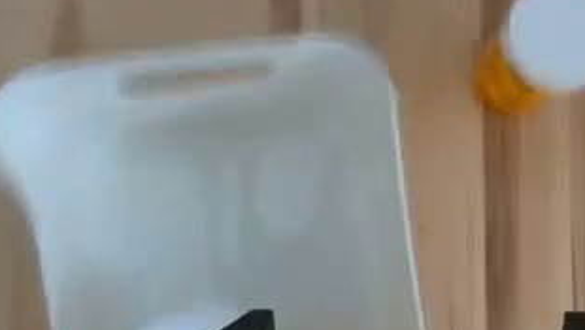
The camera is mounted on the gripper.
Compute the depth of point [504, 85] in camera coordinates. About 26.1 cm from the camera.
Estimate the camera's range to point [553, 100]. Looks like 29.2 cm.
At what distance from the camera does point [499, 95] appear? 27.2 cm or so.
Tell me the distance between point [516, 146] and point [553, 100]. The distance is about 3.0 cm.
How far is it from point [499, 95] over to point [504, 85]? Estimated: 1.1 cm.
